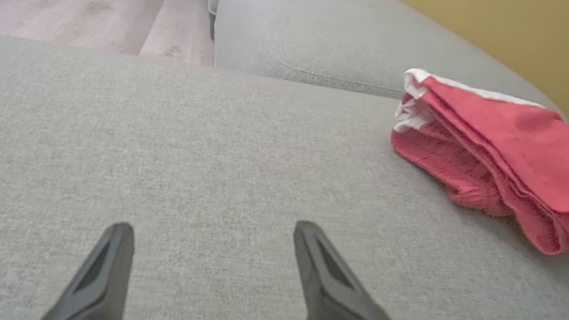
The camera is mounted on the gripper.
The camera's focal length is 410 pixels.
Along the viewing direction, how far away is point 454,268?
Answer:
22.4 centimeters
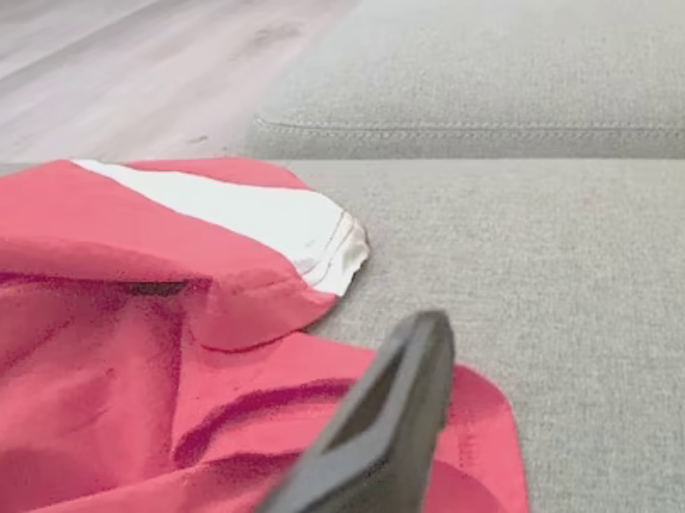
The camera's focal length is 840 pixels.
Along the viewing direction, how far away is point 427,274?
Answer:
32.2 centimeters
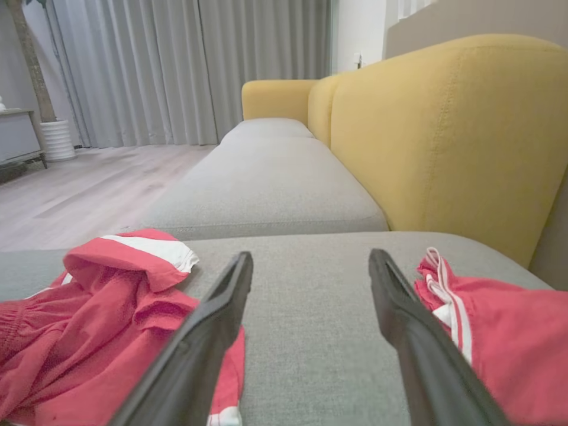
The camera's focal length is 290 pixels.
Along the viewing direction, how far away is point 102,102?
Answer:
349.2 centimeters
